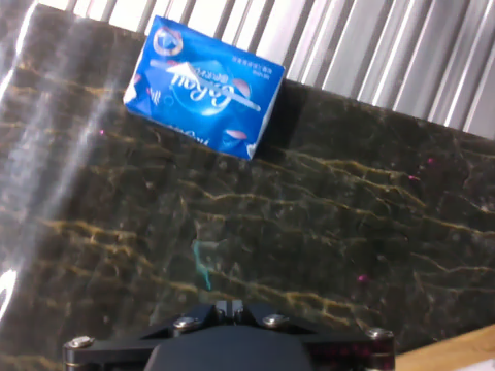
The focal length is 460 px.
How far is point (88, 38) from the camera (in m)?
0.501
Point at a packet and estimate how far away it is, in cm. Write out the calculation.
Location: (204, 87)
Opposite edges: (138, 61), (268, 116)
Span in pixels = sqrt((268 - 138)^2 + (116 - 61)^2) = 141 px
Actual span ≈ 13.7 cm
Distance = focal length * actual span / span in pixels = 460 * 13.7 / 141 = 44.7 cm
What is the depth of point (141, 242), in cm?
49.5
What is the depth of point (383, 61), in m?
0.503
